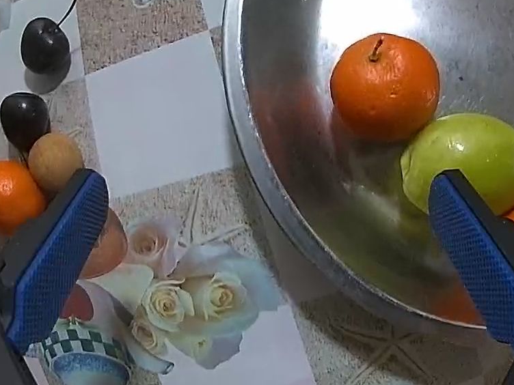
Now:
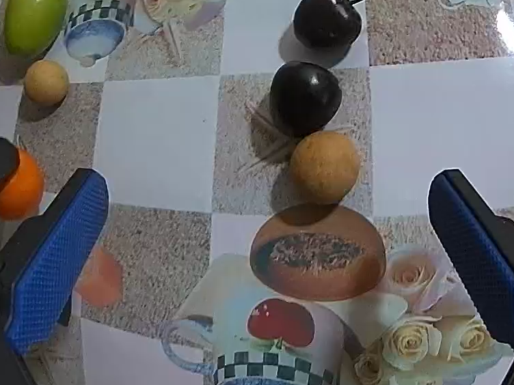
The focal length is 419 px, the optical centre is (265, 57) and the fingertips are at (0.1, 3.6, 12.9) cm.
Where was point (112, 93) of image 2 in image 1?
out of view
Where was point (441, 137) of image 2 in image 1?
[148, 121]
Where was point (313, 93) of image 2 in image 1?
[24, 115]
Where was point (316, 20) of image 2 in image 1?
[32, 52]
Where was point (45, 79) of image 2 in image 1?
out of view
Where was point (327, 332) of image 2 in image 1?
[101, 304]
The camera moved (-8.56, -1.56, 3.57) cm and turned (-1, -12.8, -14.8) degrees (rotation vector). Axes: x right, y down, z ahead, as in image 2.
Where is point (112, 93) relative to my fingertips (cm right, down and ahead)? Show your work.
In image 1: out of view, so can't triangulate
Depth by eye ≈ 20.2 cm
Right of the camera ≈ -7.7 cm
Down from the camera ≈ 1.8 cm
Offset = (right, down, depth) - fingertips = (-7.7, 1.8, 20.2) - (0.1, 3.6, 12.9) = (-7.8, -1.8, 7.3) cm
Between the fingers? no
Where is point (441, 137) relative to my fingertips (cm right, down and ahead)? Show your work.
In image 1: (148, 121)
Lens distortion: too large to triangulate
Depth by eye ≈ 15.1 cm
Right of the camera ≈ 6.8 cm
Down from the camera ≈ 3.1 cm
Offset = (right, down, depth) - fingertips = (6.8, 3.1, 15.1) - (0.1, 3.6, 12.9) = (6.7, -0.5, 2.2) cm
Between the fingers? no
